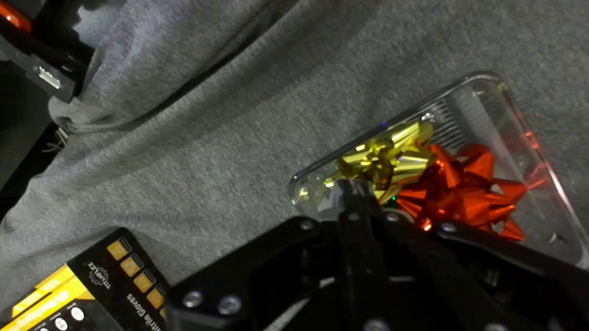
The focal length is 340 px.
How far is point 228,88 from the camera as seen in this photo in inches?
9.05

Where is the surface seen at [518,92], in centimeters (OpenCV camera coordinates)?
(13.1, -4.4, 19.8)

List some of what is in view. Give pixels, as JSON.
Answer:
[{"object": "plastic container", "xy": [481, 110]}, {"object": "red bow", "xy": [469, 197]}]

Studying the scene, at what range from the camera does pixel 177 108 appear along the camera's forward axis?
0.764ft

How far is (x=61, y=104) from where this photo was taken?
0.238 meters

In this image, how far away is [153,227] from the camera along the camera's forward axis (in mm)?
286

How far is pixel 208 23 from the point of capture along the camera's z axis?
0.653ft

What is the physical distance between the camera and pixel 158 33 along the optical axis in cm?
20.4

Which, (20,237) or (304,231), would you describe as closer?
(304,231)

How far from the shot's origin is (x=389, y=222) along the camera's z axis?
12.4 centimetres

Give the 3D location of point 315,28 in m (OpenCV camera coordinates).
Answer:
(0.013, -0.087, 0.211)

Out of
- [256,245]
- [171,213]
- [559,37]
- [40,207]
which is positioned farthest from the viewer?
[40,207]

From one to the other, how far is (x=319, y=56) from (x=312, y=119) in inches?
1.63

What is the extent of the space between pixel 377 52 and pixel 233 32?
0.088 meters

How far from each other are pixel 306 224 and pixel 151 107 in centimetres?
16.9

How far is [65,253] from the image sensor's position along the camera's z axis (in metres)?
0.314

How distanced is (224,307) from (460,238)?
7.9 centimetres

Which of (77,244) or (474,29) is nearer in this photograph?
(474,29)
